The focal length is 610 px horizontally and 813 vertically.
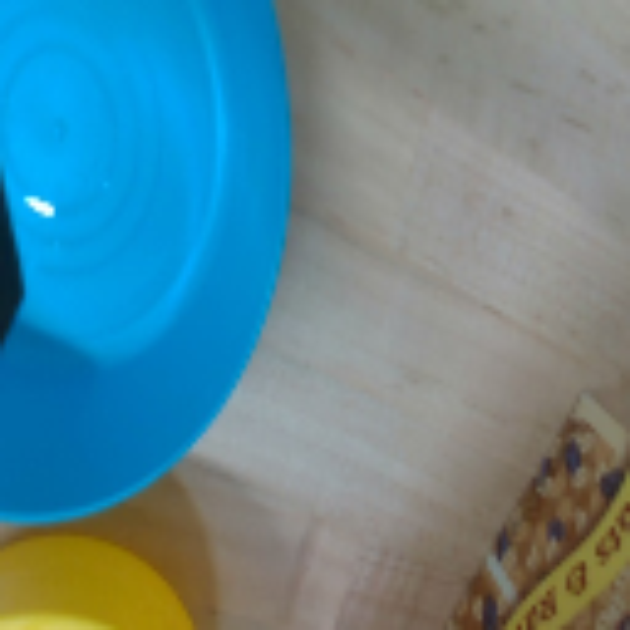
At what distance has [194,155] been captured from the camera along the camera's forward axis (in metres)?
0.185

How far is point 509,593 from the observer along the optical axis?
228 millimetres

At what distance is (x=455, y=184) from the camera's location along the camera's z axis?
0.208 metres

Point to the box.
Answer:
(563,548)

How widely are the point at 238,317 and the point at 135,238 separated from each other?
3.7 centimetres

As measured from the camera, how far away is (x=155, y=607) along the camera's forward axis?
201mm

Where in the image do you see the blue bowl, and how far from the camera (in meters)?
(125,223), 0.185 meters

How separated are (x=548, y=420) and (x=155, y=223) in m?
0.156

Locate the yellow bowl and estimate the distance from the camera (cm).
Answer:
(86,593), 18.9 cm

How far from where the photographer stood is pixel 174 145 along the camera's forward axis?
0.601 ft

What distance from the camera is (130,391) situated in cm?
18.7

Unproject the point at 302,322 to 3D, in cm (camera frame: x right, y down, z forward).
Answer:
(-0.4, 0.2, 20.6)

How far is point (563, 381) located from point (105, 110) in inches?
6.97

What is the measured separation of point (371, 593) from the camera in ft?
0.770

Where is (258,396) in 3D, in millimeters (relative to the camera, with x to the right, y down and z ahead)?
(-20, 21, 208)

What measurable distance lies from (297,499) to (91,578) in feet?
0.231

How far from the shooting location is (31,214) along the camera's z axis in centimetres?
17.9
